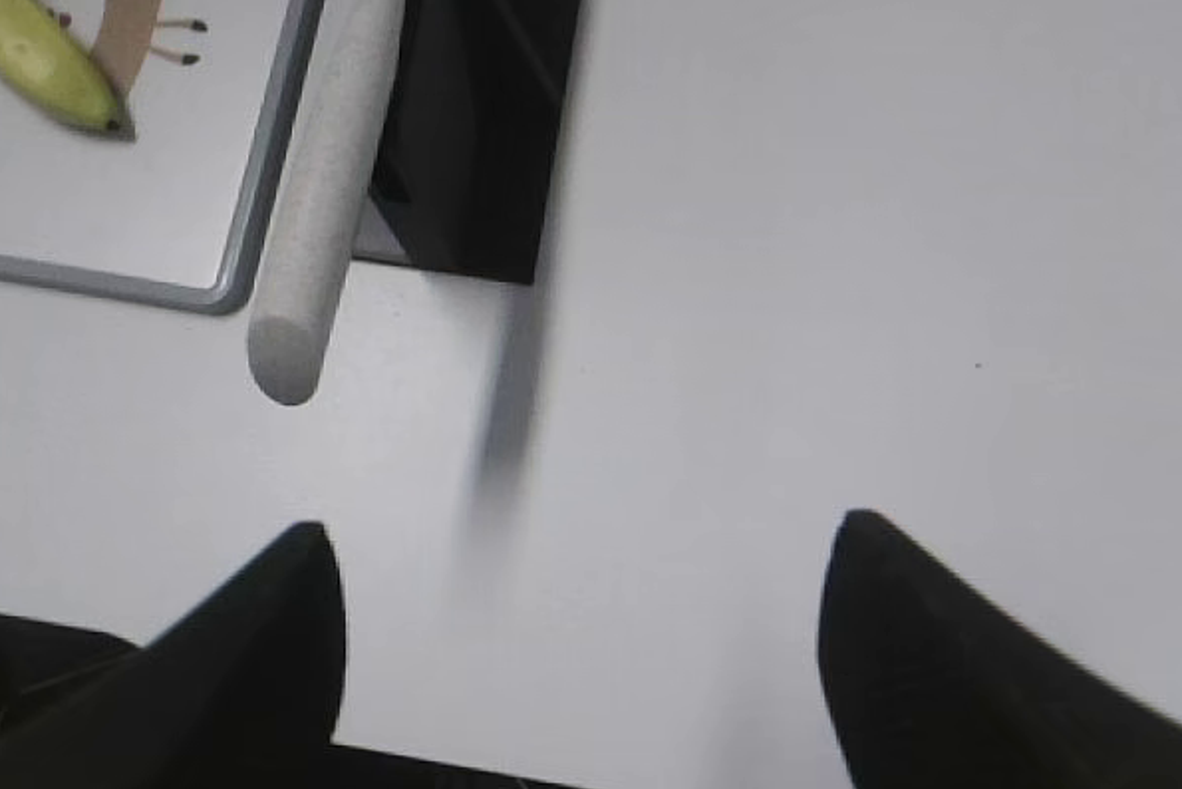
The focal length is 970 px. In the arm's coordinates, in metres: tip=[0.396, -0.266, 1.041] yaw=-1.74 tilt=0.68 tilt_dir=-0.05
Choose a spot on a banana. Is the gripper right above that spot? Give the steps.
Banana: pixel (8, 28)
Going straight down, the gripper lands at: (644, 621)
Error right in the picture ≈ -0.236 m
Error up in the picture ≈ 0.225 m
Picture right, in the arm's axes = (cos(yaw), sin(yaw)) = (cos(-1.74), sin(-1.74)) = (-0.168, -0.986)
Picture up, in the arm's axes = (-sin(yaw), cos(yaw)) = (0.986, -0.168)
Move = error right × picture right + error up × picture up = -0.236 × (-0.168, -0.986) + 0.225 × (0.986, -0.168) = (0.261, 0.195) m
Target = tip + move = (0.396, -0.266) + (0.261, 0.195) = (0.657, -0.071) m
Distance to move = √(0.261² + 0.195²) = 0.326 m
Lined up (within 0.02 m)? 0.326 ≥ 0.02, so no
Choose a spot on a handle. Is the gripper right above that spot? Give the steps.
Handle: pixel (326, 181)
Going straight down, the gripper lands at: (644, 621)
Error right in the picture ≈ -0.072 m
Error up in the picture ≈ 0.106 m
Picture right, in the arm's axes = (cos(yaw), sin(yaw)) = (cos(-1.74), sin(-1.74)) = (-0.168, -0.986)
Picture up, in the arm's axes = (-sin(yaw), cos(yaw)) = (0.986, -0.168)
Move = error right × picture right + error up × picture up = -0.072 × (-0.168, -0.986) + 0.106 × (0.986, -0.168) = (0.117, 0.053) m
Target = tip + move = (0.396, -0.266) + (0.117, 0.053) = (0.513, -0.213) m
Distance to move = √(0.117² + 0.053²) = 0.128 m
Lined up (within 0.02 m)? 0.128 ≥ 0.02, so no
